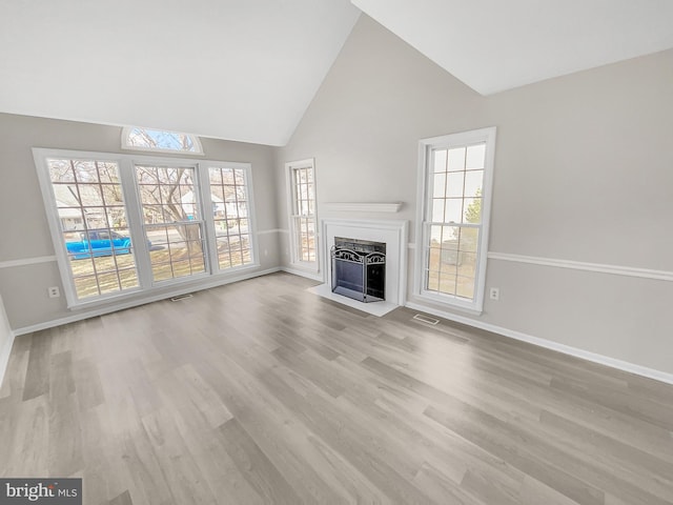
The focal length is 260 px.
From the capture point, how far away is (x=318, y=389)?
6.80 feet

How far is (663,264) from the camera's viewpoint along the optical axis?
1.99 meters

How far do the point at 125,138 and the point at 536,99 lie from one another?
4.71 meters

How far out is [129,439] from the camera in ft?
5.45

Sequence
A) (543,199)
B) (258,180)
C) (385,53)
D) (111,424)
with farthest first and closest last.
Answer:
(258,180), (385,53), (543,199), (111,424)

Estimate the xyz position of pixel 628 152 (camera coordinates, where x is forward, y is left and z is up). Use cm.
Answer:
(200, -222, 76)

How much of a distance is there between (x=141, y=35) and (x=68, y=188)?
7.04 ft

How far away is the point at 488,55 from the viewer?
6.26 feet

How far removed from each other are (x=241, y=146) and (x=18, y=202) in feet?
9.36

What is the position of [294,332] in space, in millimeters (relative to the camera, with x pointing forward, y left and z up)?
(2936, 463, -896)

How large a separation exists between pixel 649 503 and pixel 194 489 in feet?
7.33

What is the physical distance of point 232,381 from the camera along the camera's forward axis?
2180 millimetres

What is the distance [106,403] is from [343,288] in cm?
288

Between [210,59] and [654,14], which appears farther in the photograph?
[210,59]

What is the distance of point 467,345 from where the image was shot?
262 centimetres

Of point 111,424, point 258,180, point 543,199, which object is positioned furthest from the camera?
point 258,180

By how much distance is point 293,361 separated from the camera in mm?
2428

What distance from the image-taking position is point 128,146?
11.6ft

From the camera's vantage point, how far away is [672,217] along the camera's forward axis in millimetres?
1915

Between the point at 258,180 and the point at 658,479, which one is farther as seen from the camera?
the point at 258,180

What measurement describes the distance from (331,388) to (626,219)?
267 centimetres

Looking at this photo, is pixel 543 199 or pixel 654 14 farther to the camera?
pixel 543 199

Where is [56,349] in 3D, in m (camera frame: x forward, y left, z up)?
(2.72, 2.89, -1.00)
